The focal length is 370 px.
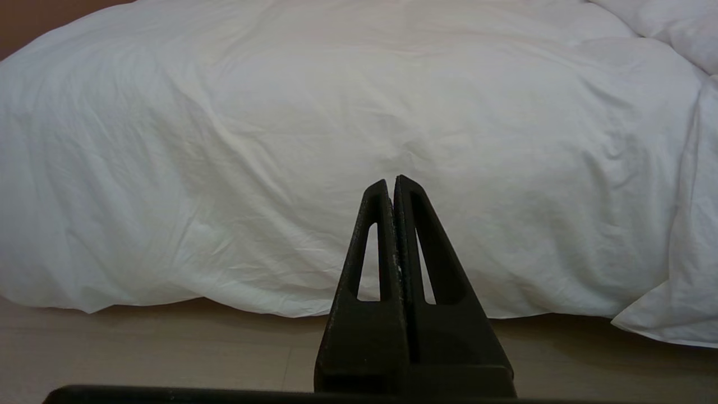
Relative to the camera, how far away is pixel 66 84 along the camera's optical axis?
1.872 ft

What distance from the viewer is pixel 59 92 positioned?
569 millimetres

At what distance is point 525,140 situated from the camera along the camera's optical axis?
50.8 cm

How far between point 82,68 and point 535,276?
0.78m

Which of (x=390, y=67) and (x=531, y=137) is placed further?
(x=390, y=67)

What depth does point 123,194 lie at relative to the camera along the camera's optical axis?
0.58 meters

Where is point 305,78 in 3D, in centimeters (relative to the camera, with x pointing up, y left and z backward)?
(19.1, 8.1, -54.5)

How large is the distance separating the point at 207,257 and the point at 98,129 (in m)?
0.26

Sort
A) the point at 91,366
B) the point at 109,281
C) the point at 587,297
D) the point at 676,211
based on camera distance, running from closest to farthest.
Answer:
the point at 676,211 < the point at 587,297 < the point at 109,281 < the point at 91,366

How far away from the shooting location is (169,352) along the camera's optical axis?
806 millimetres

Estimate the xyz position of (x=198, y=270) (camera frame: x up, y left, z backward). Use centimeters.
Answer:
(-10.8, 27.4, -62.3)

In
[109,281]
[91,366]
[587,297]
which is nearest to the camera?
[587,297]

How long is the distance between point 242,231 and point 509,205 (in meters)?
0.41

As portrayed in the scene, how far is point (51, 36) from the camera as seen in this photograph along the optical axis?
68.1 centimetres

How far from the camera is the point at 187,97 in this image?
0.54 metres

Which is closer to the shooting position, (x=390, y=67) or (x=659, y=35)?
(x=390, y=67)

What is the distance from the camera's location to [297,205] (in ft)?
1.82

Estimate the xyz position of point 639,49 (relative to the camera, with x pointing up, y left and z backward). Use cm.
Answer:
(25.4, -45.2, -59.1)

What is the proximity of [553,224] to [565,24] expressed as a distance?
434 mm

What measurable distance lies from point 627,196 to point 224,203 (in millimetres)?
595

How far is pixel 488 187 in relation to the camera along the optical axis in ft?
1.70

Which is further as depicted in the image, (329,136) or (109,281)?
(109,281)

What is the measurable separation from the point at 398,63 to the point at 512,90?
170 mm
